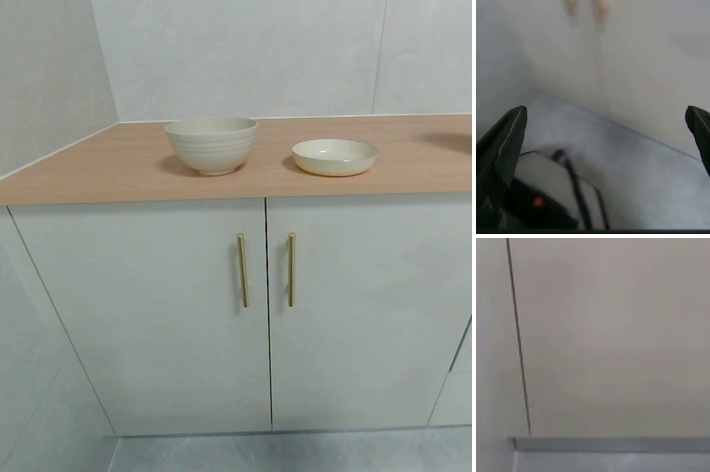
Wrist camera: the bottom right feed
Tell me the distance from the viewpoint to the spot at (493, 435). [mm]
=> Looks like 620 millimetres.
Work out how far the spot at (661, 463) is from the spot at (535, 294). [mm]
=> Straight line: 409 millimetres.
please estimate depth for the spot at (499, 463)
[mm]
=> It's 682 millimetres away.
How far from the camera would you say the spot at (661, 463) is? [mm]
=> Maybe 842 millimetres.
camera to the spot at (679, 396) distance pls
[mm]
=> Roughly 695 millimetres.
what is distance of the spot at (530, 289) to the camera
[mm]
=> 562 millimetres or so.
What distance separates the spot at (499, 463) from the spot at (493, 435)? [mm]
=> Roughly 78 millimetres in a straight line.
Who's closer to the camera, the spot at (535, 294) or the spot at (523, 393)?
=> The nearer one is the spot at (535, 294).
